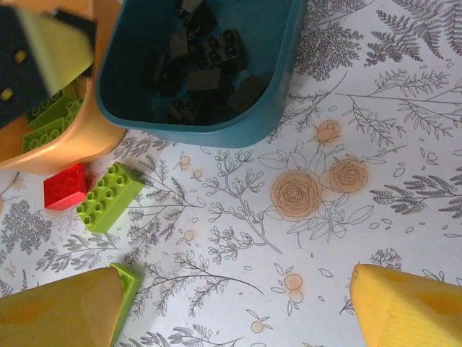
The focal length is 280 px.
Prompt: Compared with the spot now at the image centre, does the lime-green lego located at <119, 187> slip out of the picture later or earlier when the camera turns right?
Options: later | earlier
Response: earlier

Prompt: Reading the photo left to right like a line of English text, do you come to the lime-green lego located at <119, 187> after or before the photo's centre?
Options: after | before
Response: before

